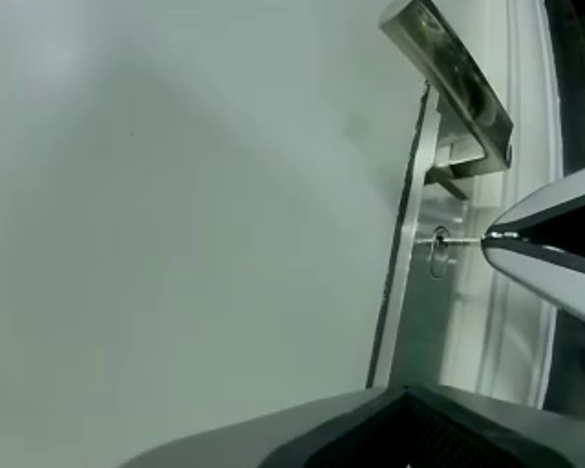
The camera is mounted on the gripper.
Find the depth of the surface at (202, 55). In cm, please. Reply in plain English.

From the lens, the surface at (202, 55) is about 12.5 centimetres away.

What's the straight distance from the surface at (329, 42) over to the surface at (267, 194) in cm? Reply in plain English.

Between the surface at (329, 42) and the surface at (267, 194), the distance is 10.5 centimetres.

Farther one, the surface at (487, 2) or the surface at (282, 214)? Reply in plain English.

In terms of distance to the camera, between the surface at (487, 2) and the surface at (282, 214) the larger belongs to the surface at (487, 2).

The surface at (527, 386) is how far from the camera in cm? Reply in plain English.

The surface at (527, 386) appears at a camera distance of 17.4 centimetres.

I'd like the distance from the camera to the surface at (267, 194). In cm, please. Reply in plain English.

From the look of it, the surface at (267, 194) is 13.9 centimetres from the camera.

